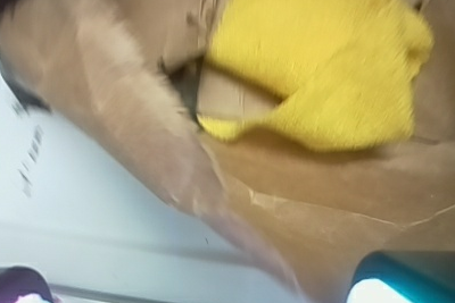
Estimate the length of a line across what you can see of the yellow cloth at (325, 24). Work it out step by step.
Real size ≈ 9.7 cm
Endpoints: (229, 3), (430, 48)
Size in the image = √((430 − 229)² + (48 − 3)²) = 206 px
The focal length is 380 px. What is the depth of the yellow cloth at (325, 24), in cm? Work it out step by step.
Depth = focal length × real size ÷ size in the image = 380 × 9.7 ÷ 206 = 17.9 cm
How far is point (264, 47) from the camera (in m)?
0.174
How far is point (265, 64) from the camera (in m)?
0.174
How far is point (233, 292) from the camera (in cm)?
19.6
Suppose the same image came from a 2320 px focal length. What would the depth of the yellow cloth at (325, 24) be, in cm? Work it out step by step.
Depth = focal length × real size ÷ size in the image = 2320 × 9.7 ÷ 206 = 109.2 cm
